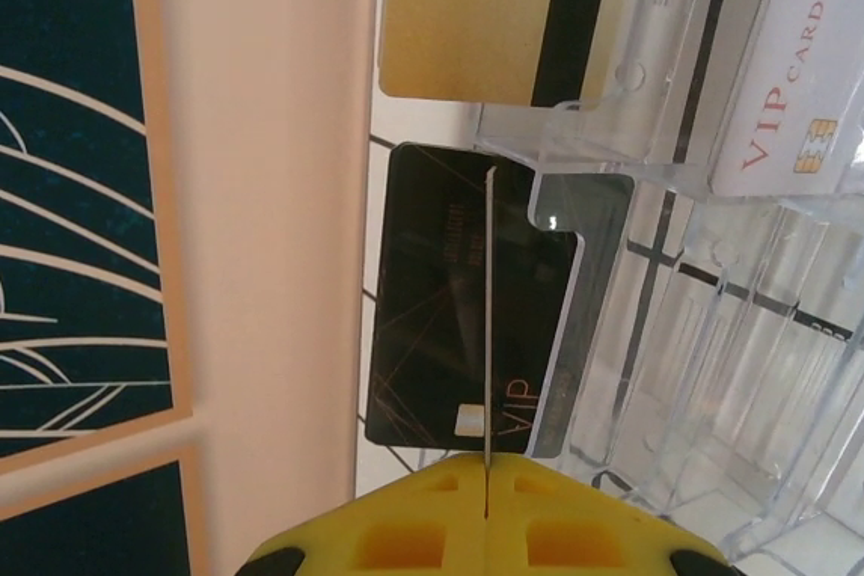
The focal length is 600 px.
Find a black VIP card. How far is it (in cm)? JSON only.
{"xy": [427, 374], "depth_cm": 15.1}
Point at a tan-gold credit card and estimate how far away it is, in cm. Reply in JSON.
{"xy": [504, 2], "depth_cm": 11.8}
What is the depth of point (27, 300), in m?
0.299
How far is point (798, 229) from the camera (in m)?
0.174
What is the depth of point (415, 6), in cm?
11.2
